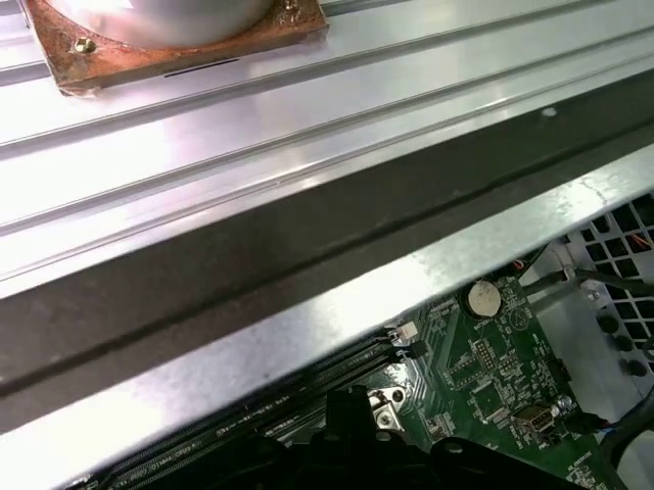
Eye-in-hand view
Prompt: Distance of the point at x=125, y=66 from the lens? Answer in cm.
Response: 21.2 cm

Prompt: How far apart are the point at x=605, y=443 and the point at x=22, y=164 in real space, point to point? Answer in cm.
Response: 32.2 cm

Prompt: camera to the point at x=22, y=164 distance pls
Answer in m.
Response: 0.195 m

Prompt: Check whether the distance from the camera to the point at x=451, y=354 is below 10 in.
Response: yes

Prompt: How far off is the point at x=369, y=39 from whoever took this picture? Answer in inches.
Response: 10.2 in

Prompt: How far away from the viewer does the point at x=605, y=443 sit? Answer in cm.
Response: 20.4 cm

